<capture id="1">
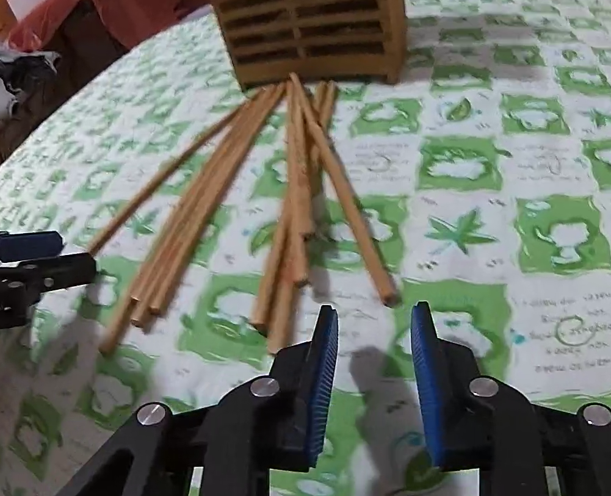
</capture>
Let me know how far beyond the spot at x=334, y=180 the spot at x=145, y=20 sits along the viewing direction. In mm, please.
1377
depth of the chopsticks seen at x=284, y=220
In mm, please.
190
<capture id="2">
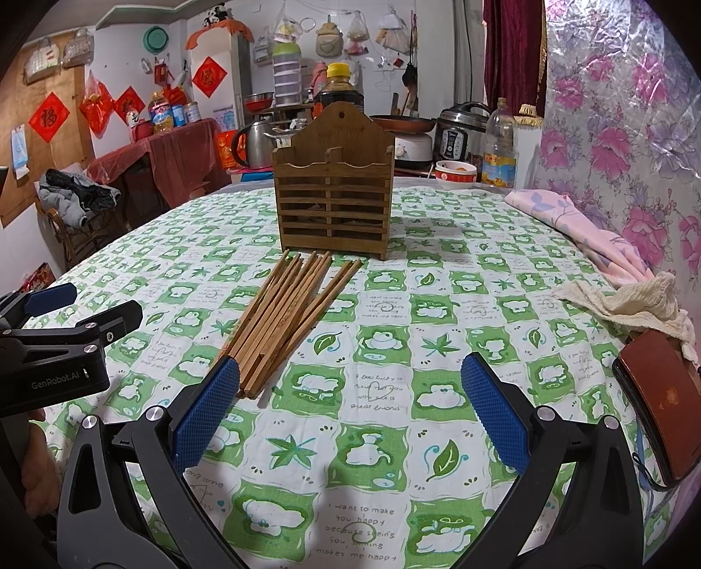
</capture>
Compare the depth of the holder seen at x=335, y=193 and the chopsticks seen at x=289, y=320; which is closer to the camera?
chopsticks
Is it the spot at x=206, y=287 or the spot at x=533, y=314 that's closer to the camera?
spot at x=533, y=314
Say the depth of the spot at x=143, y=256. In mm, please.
357
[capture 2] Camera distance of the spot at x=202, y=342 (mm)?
208
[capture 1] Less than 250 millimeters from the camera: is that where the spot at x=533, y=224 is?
yes
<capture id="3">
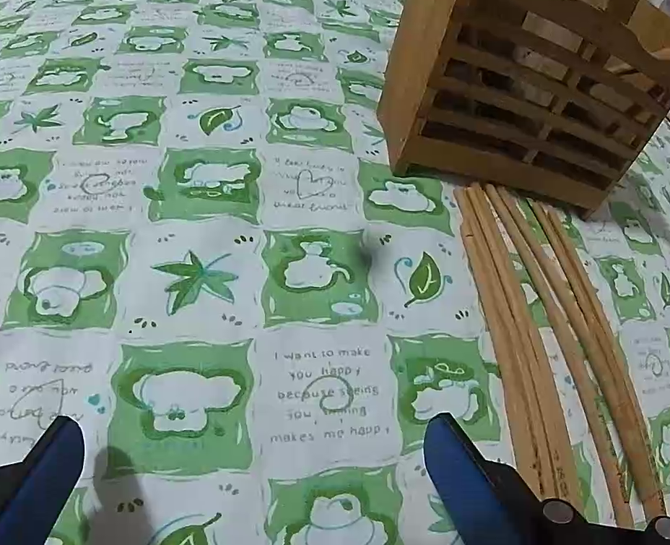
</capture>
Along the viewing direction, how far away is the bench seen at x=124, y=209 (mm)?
164
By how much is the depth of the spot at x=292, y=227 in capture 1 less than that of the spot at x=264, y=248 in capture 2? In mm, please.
186
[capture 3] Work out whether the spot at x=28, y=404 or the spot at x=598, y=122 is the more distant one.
spot at x=598, y=122
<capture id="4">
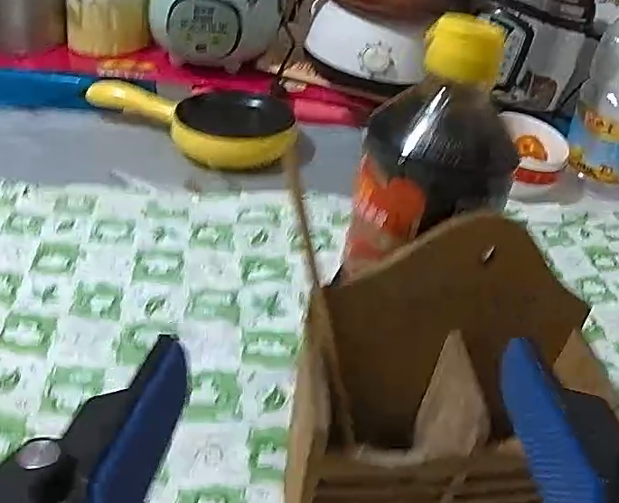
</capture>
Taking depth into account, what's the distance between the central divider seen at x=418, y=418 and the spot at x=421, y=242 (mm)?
106
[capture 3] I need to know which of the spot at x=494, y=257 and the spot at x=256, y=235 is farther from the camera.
spot at x=494, y=257
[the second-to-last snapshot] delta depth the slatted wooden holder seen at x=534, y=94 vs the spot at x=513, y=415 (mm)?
31
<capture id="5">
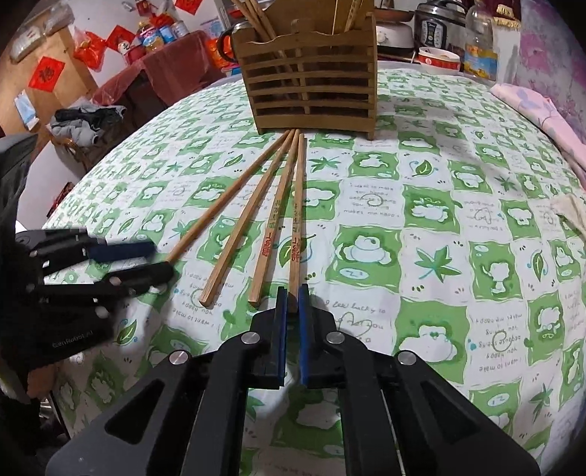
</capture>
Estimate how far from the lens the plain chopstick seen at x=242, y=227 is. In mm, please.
165
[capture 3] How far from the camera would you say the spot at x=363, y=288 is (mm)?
171
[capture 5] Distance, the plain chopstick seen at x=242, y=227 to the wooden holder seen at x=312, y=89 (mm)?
158
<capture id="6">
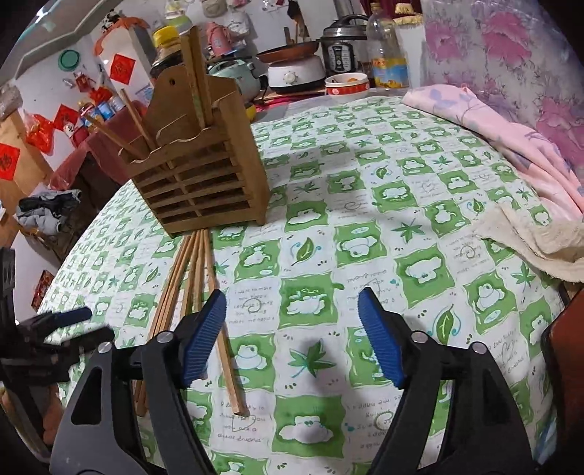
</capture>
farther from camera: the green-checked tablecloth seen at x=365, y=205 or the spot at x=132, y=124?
spot at x=132, y=124
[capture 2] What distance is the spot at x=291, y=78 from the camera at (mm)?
1721
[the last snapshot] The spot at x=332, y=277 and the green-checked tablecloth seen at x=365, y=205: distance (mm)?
90
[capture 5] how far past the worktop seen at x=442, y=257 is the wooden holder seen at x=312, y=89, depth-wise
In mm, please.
77
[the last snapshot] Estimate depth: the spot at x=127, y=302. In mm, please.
210
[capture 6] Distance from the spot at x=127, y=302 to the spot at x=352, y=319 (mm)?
251
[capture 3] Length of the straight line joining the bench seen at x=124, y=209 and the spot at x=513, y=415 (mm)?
174
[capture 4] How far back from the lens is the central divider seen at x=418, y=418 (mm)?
281
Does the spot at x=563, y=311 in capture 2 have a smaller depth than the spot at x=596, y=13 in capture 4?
yes
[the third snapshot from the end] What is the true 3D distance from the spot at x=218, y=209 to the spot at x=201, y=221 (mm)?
27
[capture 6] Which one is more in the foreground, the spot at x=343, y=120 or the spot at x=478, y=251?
spot at x=478, y=251
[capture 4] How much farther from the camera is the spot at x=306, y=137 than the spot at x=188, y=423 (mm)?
380
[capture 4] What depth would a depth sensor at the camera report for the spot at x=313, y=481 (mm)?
224
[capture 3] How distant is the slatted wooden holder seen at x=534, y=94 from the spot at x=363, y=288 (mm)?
127
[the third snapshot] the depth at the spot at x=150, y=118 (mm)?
200
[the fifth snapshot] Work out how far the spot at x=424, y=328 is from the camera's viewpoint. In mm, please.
100
